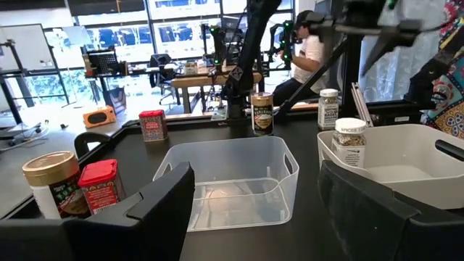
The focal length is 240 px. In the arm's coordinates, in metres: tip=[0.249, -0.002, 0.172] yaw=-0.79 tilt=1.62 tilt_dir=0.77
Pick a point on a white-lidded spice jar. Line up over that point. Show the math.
White-lidded spice jar: pixel (349, 138)
Going straight down, the gripper lands: below the picture
Error right in the picture ≈ 0.164 m
Error up in the picture ≈ 0.249 m
Picture right, in the arm's axes = (cos(yaw), sin(yaw)) = (cos(-0.79), sin(-0.79)) = (0.704, -0.710)
Picture up, in the arm's axes = (-sin(yaw), cos(yaw)) = (0.710, 0.704)
Move = error right × picture right + error up × picture up = 0.164 × (0.704, -0.710) + 0.249 × (0.710, 0.704) = (0.292, 0.059) m
Goal = tip + move = (0.249, -0.002) + (0.292, 0.059) = (0.541, 0.057) m
Distance to move = √(0.292² + 0.059²) = 0.298 m
Lined up before the move (within 0.02 m)? 0.298 ≥ 0.02, so no
